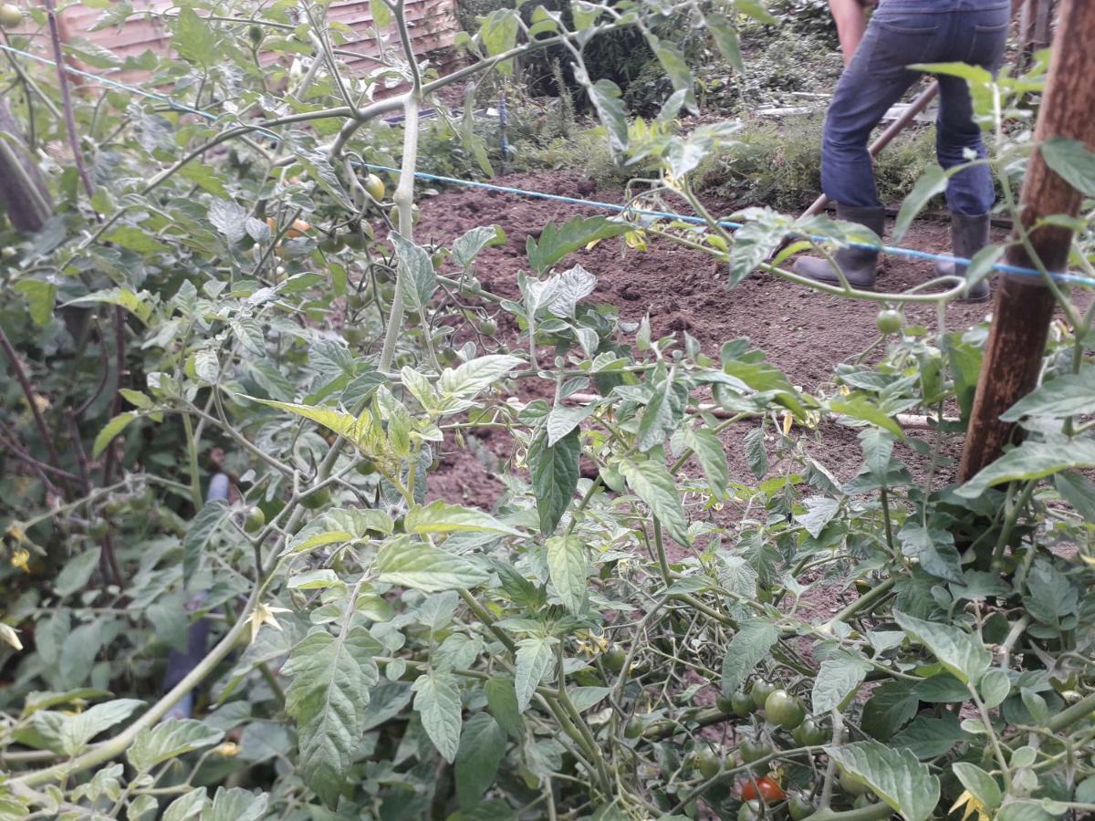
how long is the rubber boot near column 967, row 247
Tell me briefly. About 0.9 ft.
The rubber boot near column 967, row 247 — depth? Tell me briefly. About 10.3 ft.
